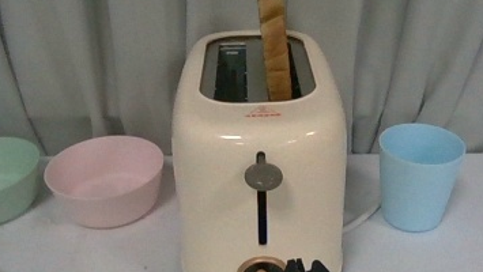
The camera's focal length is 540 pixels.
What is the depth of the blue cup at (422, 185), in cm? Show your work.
Physical span ≈ 10.1 cm
Edge pixels: (422, 124), (422, 230)
Apparent span = 230 - 124 = 106 px
Depth = focal length · physical span / apparent span = 540 · 10.1 / 106 = 51.5 cm
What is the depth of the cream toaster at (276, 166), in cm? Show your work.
Physical span ≈ 12.0 cm
Edge pixels: (174, 166), (344, 166)
Apparent span = 344 - 174 = 170 px
Depth = focal length · physical span / apparent span = 540 · 12.0 / 170 = 38.1 cm
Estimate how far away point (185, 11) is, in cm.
52.6
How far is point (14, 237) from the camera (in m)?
0.52
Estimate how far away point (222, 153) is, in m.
0.36
